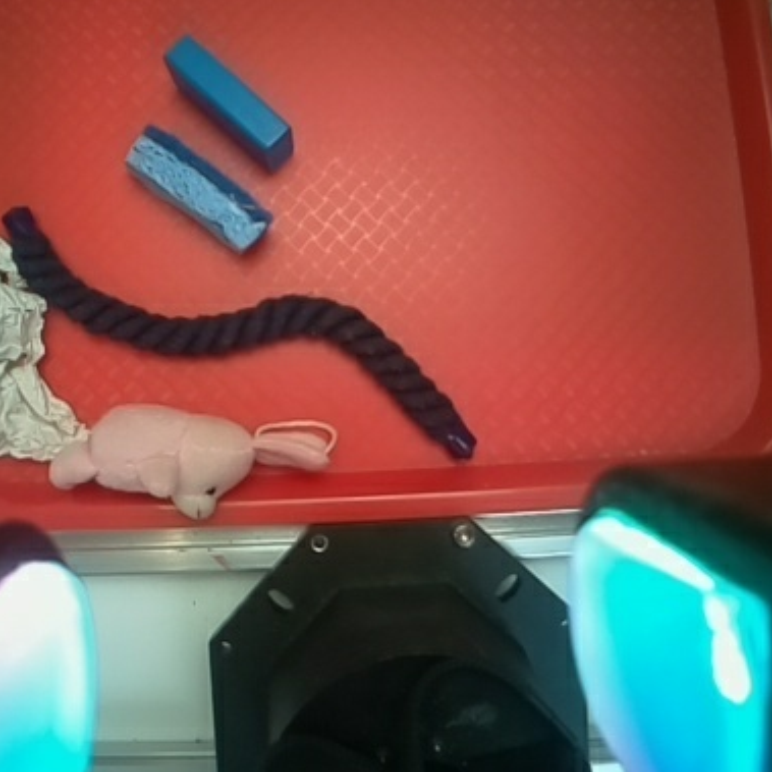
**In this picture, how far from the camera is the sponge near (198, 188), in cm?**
28.2 cm

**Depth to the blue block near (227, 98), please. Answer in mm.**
282 mm

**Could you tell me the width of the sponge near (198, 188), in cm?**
2.2 cm

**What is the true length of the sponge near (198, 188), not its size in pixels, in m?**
0.068 m

